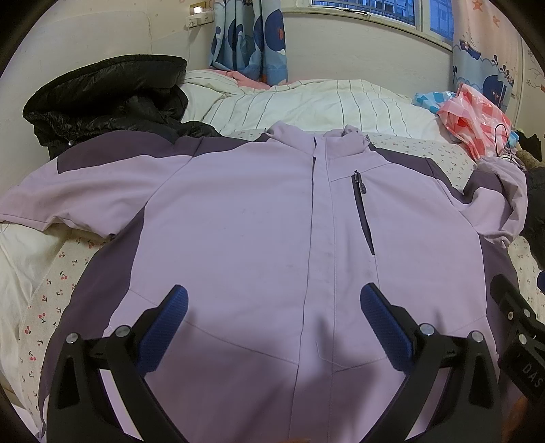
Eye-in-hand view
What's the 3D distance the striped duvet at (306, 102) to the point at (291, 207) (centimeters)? 52.2cm
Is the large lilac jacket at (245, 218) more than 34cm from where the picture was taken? Nope
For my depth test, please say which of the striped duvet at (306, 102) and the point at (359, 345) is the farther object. The striped duvet at (306, 102)
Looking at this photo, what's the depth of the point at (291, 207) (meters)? 0.245m
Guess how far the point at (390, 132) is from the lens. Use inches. 19.4in
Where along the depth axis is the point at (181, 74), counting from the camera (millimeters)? 509mm
